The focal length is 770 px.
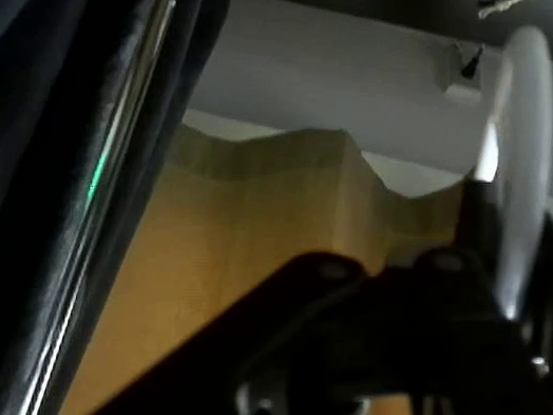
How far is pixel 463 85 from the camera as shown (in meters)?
1.64

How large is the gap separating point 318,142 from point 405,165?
0.900 feet

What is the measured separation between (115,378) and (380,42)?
980 mm

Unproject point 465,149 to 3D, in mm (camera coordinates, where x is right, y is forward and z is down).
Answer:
(387, 1550, -118)

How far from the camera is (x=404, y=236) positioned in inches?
50.16

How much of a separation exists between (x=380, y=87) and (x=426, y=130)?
0.14 metres

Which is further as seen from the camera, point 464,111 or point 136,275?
point 464,111

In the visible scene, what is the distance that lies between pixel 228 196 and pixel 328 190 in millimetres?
173

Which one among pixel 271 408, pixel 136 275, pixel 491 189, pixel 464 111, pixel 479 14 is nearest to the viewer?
pixel 271 408

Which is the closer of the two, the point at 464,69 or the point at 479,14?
the point at 479,14

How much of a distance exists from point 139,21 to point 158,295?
0.67m

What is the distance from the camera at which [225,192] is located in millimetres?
1254

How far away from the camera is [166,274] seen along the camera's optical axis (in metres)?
1.14

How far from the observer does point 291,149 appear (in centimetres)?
126.0

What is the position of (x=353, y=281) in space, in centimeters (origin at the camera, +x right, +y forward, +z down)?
(1.2, 11.9, 1.1)

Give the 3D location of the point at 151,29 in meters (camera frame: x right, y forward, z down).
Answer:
(-0.081, 0.507, -0.117)

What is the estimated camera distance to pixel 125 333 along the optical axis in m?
1.08

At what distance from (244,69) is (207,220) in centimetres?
45.4

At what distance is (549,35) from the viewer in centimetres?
133.0

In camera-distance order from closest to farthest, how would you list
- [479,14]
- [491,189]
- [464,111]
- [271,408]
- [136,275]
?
1. [271,408]
2. [491,189]
3. [136,275]
4. [479,14]
5. [464,111]

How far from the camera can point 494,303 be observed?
111 millimetres

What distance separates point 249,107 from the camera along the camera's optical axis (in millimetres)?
1497

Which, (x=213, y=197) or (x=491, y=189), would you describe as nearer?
(x=491, y=189)
